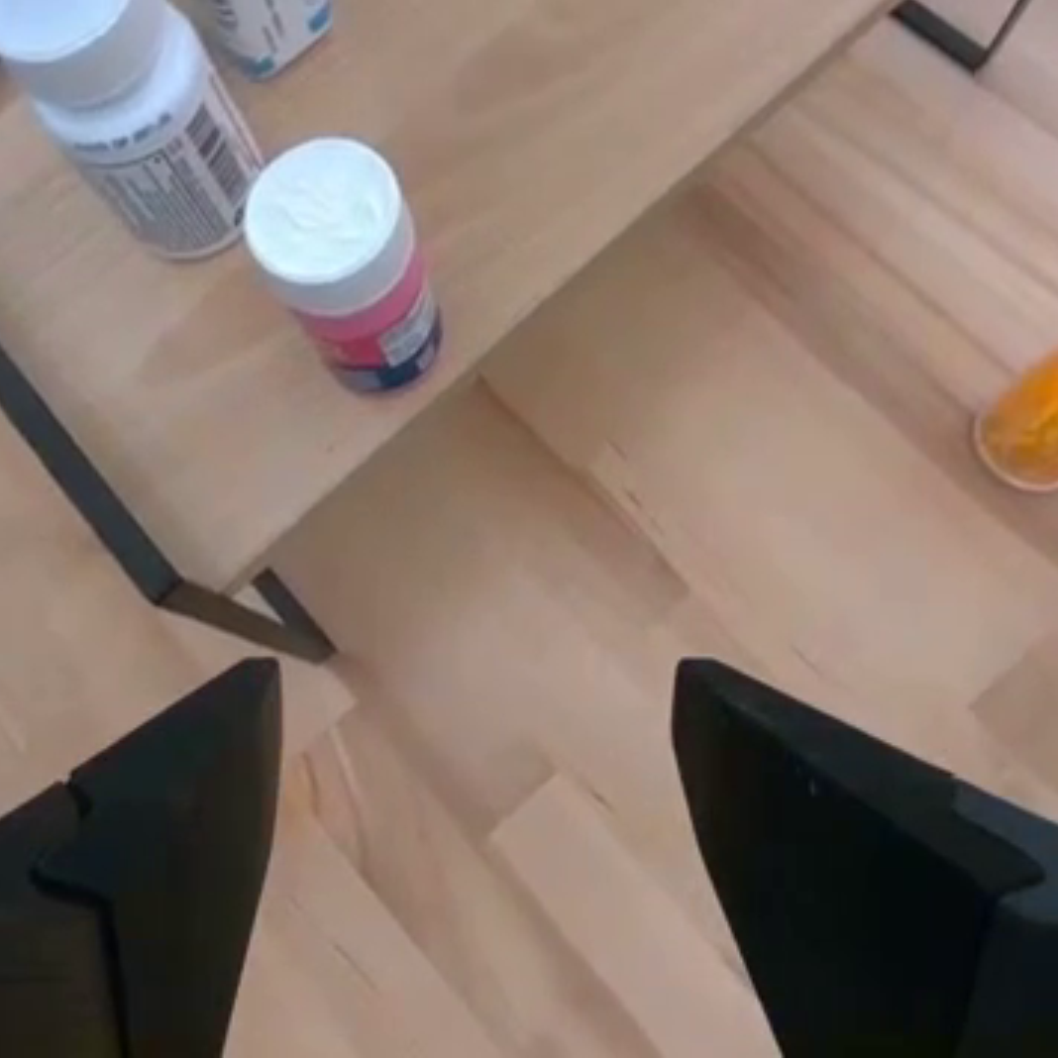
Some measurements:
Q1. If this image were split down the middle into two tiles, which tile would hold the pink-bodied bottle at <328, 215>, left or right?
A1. Left.

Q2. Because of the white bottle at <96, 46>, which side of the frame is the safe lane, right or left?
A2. Right.

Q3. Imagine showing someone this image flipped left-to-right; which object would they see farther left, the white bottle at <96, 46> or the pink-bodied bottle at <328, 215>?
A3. The pink-bodied bottle.

